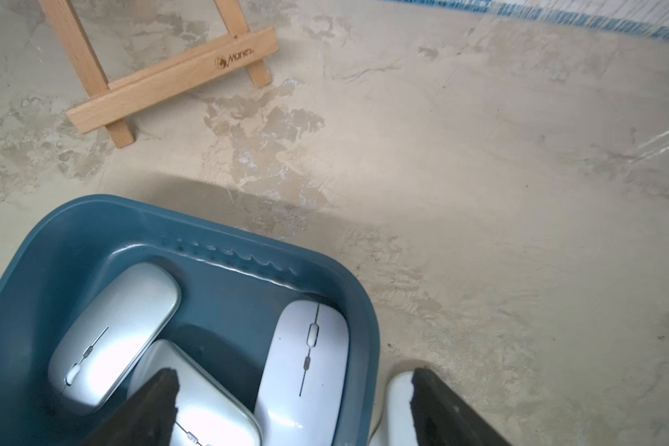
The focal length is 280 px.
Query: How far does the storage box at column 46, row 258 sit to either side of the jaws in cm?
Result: Best guess: 18.4 cm left.
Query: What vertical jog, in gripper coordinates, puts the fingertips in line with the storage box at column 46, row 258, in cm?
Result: The gripper should go 2.1 cm down.
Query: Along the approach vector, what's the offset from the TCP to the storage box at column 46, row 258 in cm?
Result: Looks like 10.9 cm.
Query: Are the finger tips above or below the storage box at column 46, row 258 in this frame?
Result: The finger tips appear below the storage box at column 46, row 258 in the frame.
